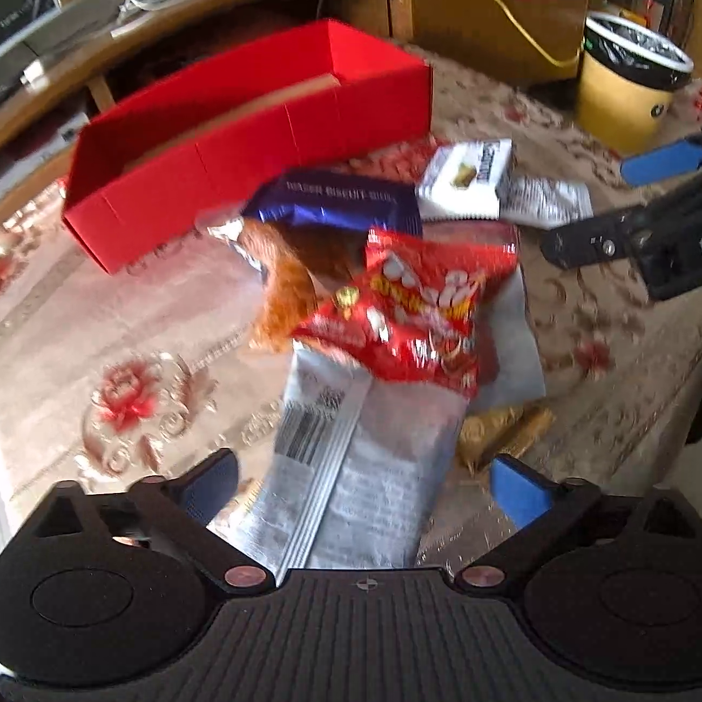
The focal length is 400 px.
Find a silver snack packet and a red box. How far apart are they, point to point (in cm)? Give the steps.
Silver snack packet: pixel (363, 447), depth: about 13.2 cm
Red box: pixel (120, 213), depth: about 22.2 cm
Gap in the image plane: about 21.0 cm
Depth gap = 22.2 - 13.2 = 9.0 cm
Total distance = sqrt(gap in the image plane^2 + depth gap^2) = sqrt(21.0^2 + 9.0^2) = 22.8 cm
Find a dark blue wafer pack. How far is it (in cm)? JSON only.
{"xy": [306, 196], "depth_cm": 22.6}
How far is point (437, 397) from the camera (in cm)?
14.0
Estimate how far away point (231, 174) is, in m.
0.25
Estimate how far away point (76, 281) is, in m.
0.26
